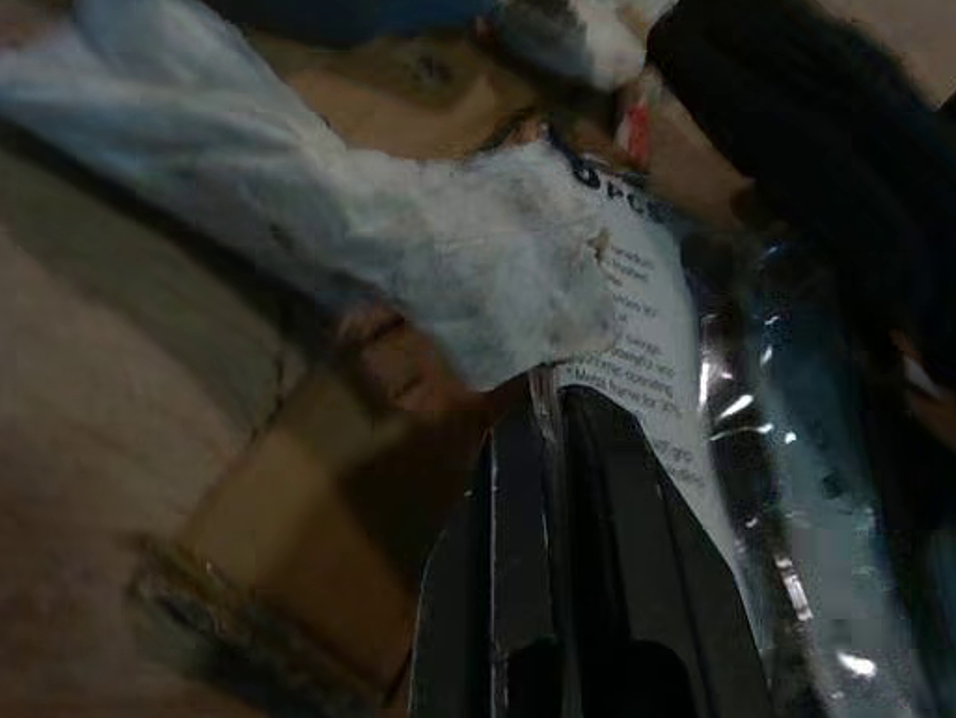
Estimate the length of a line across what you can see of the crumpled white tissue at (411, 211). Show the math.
Real size: about 10.8 cm
Edge pixels: (70, 24), (621, 326)
Size in pixels = sqrt((621 - 70)^2 + (326 - 24)^2) = 628 px
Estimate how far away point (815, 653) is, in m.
0.113
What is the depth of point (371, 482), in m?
0.134
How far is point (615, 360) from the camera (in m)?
0.131
